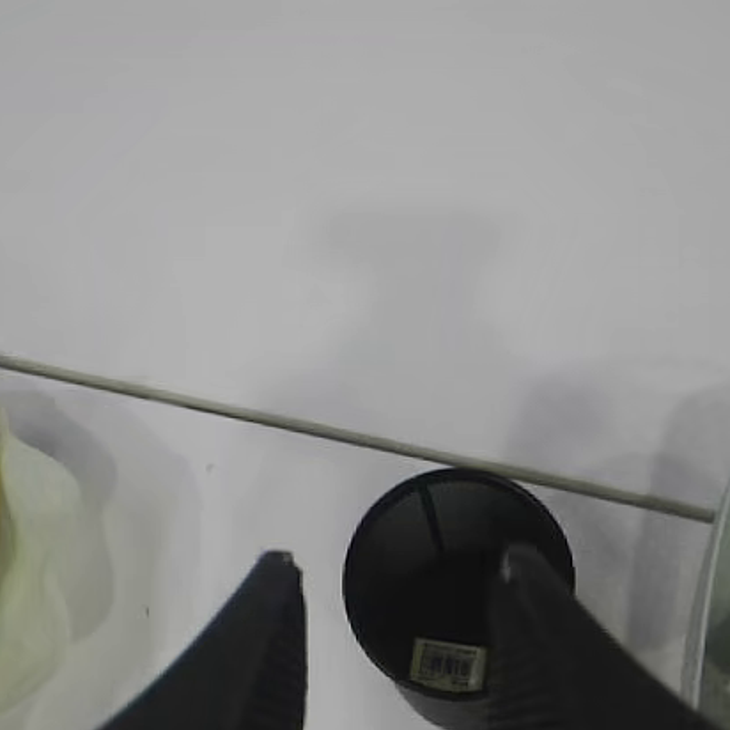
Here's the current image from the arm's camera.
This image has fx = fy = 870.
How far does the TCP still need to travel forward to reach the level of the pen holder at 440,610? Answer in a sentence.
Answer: The gripper's remaining advance to be level with the pen holder at 440,610 is 221 mm.
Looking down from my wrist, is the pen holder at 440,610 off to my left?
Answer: no
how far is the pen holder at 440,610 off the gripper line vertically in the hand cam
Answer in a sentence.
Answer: Seen from the wrist camera, the pen holder at 440,610 sits off the gripper axis vertically, at 183 mm down.
